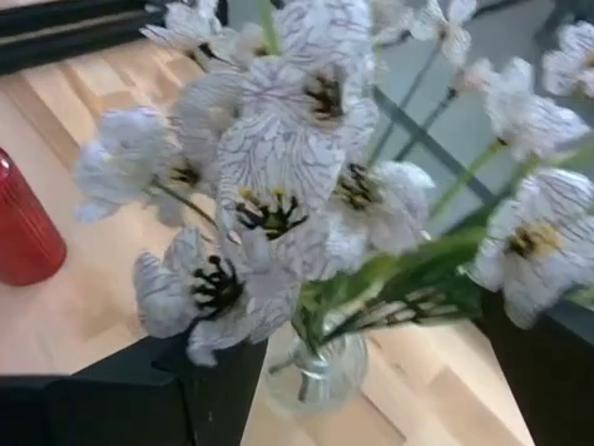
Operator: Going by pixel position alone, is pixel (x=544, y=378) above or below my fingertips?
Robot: below
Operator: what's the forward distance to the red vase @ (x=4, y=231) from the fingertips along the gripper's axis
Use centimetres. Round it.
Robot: 15
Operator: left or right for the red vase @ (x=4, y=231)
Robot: left
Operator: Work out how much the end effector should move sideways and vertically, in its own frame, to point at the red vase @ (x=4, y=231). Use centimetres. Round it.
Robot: left by 24; down by 4
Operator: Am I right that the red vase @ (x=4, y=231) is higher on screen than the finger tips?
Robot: yes
